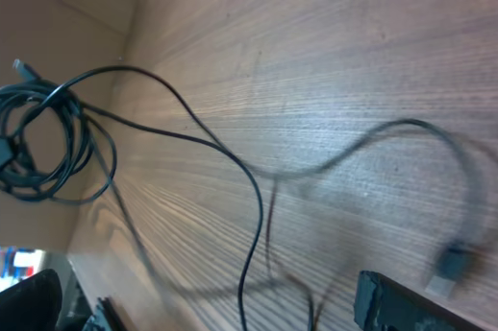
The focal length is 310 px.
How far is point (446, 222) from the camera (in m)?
0.186
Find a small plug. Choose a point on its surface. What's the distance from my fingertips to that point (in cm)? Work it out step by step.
Where the fingertips would meet: pixel (212, 286), depth ≈ 9.5 cm
Small plug: pixel (452, 264), depth ≈ 17.9 cm
Ahead = object depth - fingertip depth = 17.9 - 9.5 = 8.4 cm
Right of the fingertips ≈ 13.9 cm
Down from the fingertips ≈ 1.9 cm
Total distance = sqrt(ahead^2 + right^2 + down^2) = sqrt(8.4^2 + 13.9^2 + 1.9^2) = 16.4 cm
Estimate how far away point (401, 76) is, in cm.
22.8
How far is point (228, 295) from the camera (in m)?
0.324
